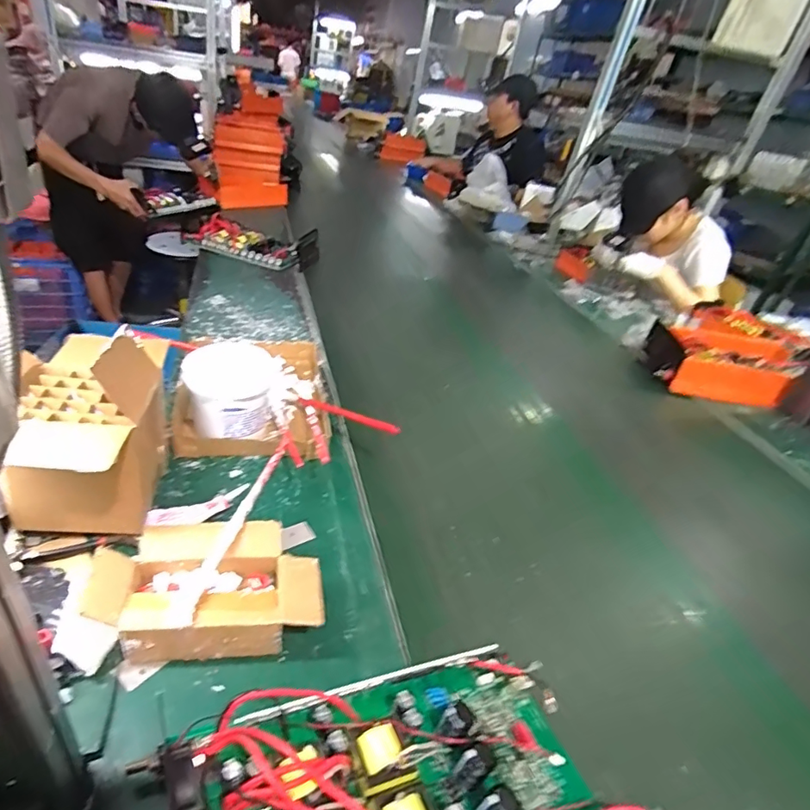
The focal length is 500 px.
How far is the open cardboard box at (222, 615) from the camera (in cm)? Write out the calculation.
Edge pixels: (80, 602), (322, 583)
True span ≈ 25.1 cm
Span in pixels = sqrt((322 - 80)^2 + (602 - 583)^2) = 243 px
Depth = focal length * true span / span in pixels = 500 * 25.1 / 243 = 51.6 cm
